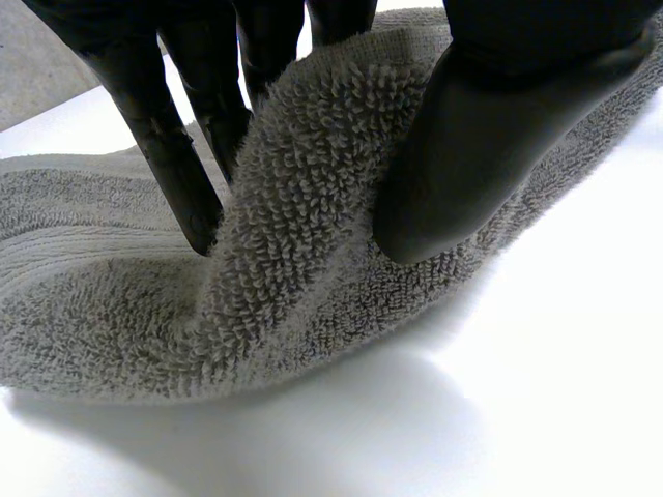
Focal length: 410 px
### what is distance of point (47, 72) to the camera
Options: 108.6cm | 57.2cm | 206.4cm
57.2cm

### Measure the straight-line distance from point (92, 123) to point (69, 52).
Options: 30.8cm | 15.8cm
15.8cm

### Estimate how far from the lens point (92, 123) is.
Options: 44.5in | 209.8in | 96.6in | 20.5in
20.5in

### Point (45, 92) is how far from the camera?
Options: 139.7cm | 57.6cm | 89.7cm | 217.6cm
57.6cm

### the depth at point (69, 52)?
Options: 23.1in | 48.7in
23.1in

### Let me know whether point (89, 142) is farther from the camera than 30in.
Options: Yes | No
No

